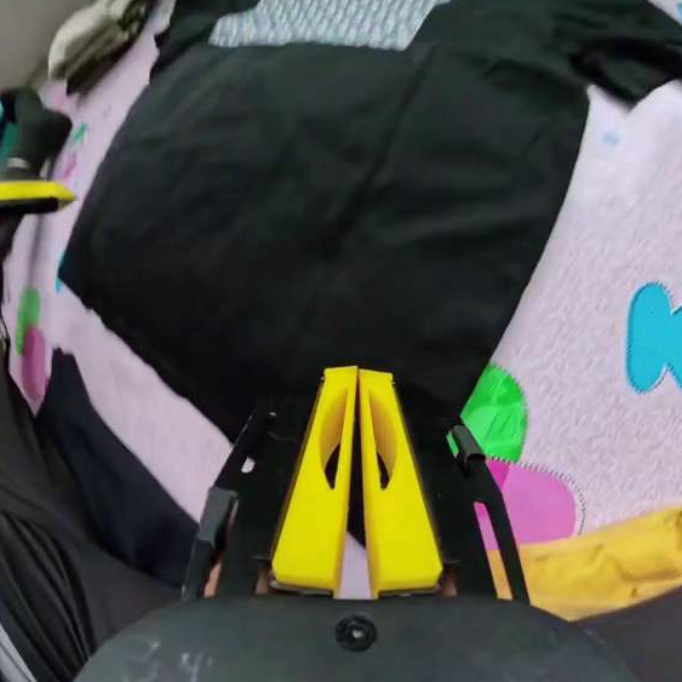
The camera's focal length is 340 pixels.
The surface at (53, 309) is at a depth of 0.455 m.
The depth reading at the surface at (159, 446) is 0.333 m.
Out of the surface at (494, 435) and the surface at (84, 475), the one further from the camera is the surface at (84, 475).
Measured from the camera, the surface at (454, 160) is 0.228 m away.
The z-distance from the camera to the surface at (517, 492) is 0.204 m.
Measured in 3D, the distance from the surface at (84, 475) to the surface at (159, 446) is 0.173 m.
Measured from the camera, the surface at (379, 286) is 0.241 m away.
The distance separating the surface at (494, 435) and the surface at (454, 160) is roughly 0.202 m.
